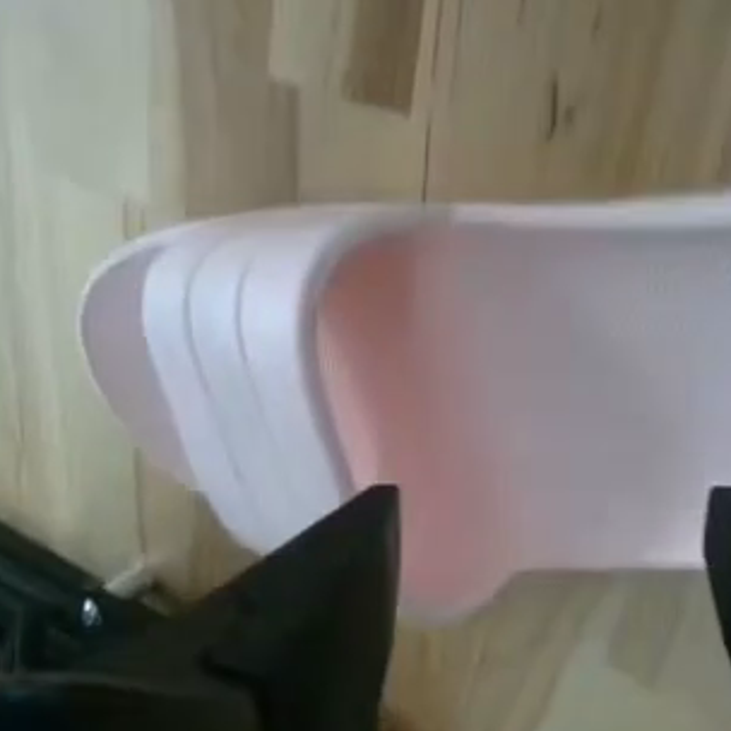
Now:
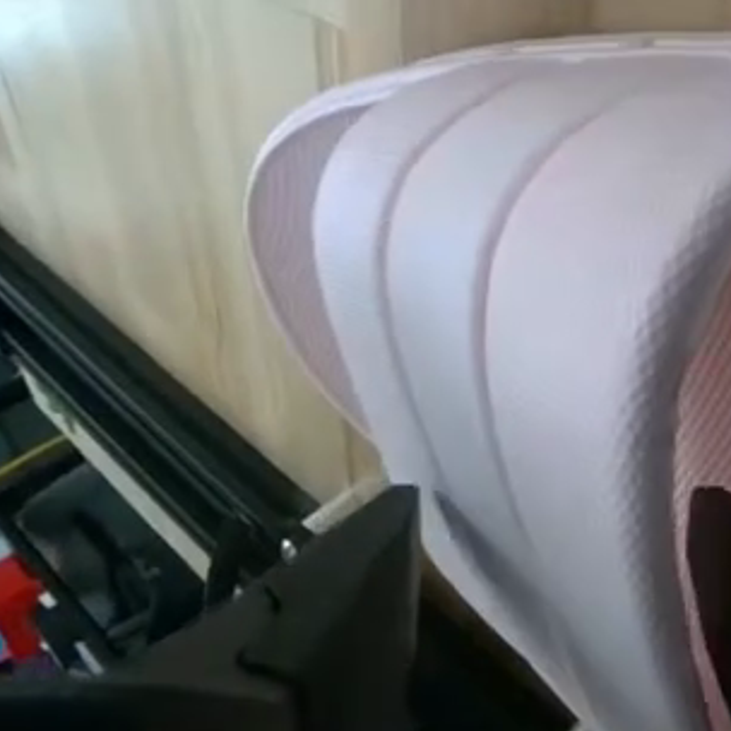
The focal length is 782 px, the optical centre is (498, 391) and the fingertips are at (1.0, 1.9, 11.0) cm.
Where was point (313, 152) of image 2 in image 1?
[135, 272]
